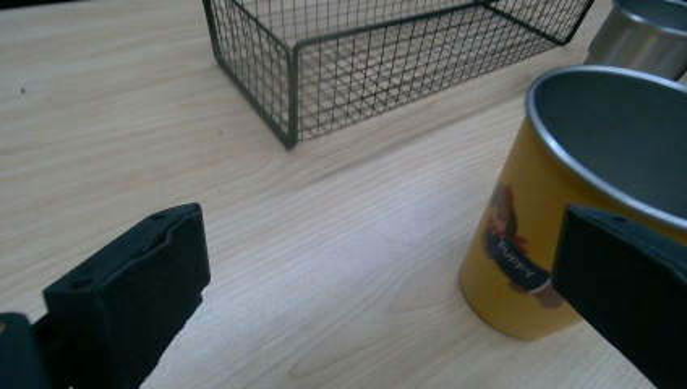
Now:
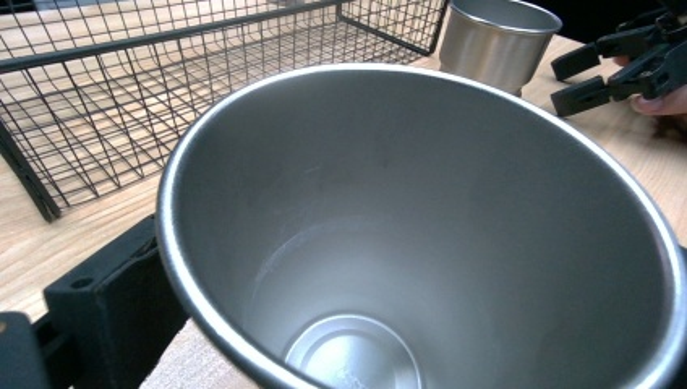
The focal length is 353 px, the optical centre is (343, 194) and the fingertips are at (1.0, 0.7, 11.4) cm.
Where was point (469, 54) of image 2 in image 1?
[621, 50]
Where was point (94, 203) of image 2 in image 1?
[314, 140]
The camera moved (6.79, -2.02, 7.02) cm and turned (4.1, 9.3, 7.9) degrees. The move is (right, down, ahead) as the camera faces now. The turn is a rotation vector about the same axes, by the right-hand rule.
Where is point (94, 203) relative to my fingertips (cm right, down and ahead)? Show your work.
In image 1: (314, 140)
Lens distortion: small
With the camera's turn undone = (314, 140) rotated by (-4.1, -9.3, -7.9) degrees = (250, 173)
Parallax in x = 250 - 94 = 156 px
Pixels from centre = 250 - 343 = -93 px
Depth = (focal length * move right - pixels from centre * move ahead) / parallax = (353 * 6.79 - (-93) * 7.02) / 156 = (2396.87 - (-652.86)) / 156 = 3049.73 / 156 = 19.5 cm
Right of the camera: about -13.9 cm
Down from the camera: about 0.5 cm
Offset = (right, down, depth) - fingertips = (-13.9, 0.5, 19.5) - (1.0, 0.7, 11.4) = (-14.9, -0.2, 8.1) cm
Between the fingers? no
